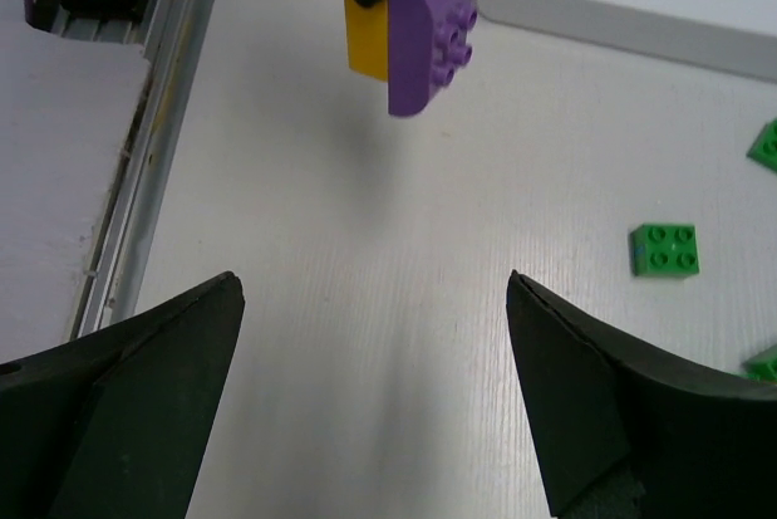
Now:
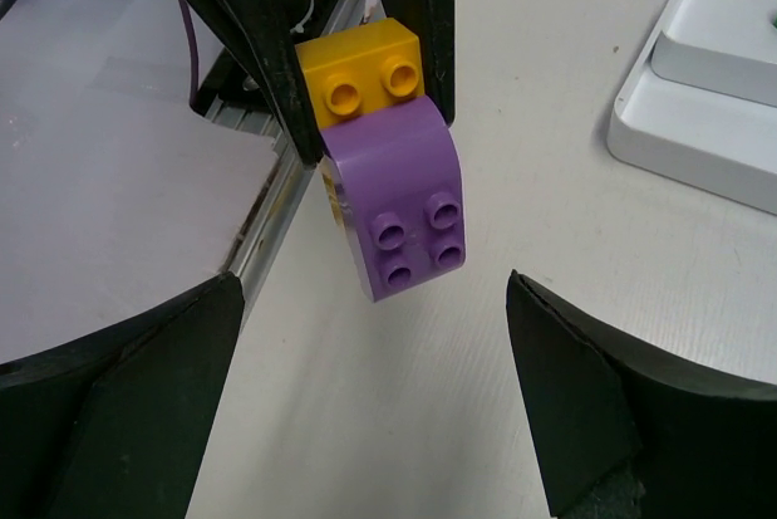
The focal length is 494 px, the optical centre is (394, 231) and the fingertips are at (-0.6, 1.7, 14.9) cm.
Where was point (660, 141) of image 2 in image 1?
out of view
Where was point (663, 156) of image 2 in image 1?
[528, 6]
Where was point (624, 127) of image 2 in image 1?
out of view
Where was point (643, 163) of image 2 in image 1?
[510, 19]
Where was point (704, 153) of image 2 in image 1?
out of view
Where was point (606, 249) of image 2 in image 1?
[491, 99]
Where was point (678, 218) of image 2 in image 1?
[546, 63]
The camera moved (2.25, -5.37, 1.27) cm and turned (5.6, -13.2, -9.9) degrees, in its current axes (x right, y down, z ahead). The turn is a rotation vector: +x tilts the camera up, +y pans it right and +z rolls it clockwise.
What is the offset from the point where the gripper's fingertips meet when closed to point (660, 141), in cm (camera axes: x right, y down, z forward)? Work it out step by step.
In image 1: out of view, so can't triangulate
Depth by eye ≈ 30.9 cm
Right of the camera ≈ 16.9 cm
Down from the camera ≈ -5.7 cm
Offset = (right, down, depth) − fingertips = (16.9, -5.7, 30.9) − (-0.6, 1.7, 14.9) = (17.5, -7.4, 16.0) cm
Between the fingers? no
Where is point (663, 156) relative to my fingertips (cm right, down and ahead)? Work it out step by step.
In image 1: (528, 6)
Lens distortion: small
Without the rotation = (528, 6) rotated by (-5.6, 13.2, 9.9) degrees = (689, 80)
Parallax in y = 80 − 156 = -76 px
Pixels from centre = 80 − 231 = -151 px
Depth = (focal length × move down − pixels from centre × move ahead) / parallax = (494 × (-5.37) − (-151) × 1.27) / (-76) = (-2652.78 − (-191.77)) / (-76) = -2461.01 / (-76) = 32.4 cm
Right of the camera ≈ 17.8 cm
Down from the camera ≈ -5.0 cm
Offset = (right, down, depth) − fingertips = (17.8, -5.0, 32.4) − (-0.6, 1.7, 14.9) = (18.4, -6.7, 17.5) cm
Between the fingers? no
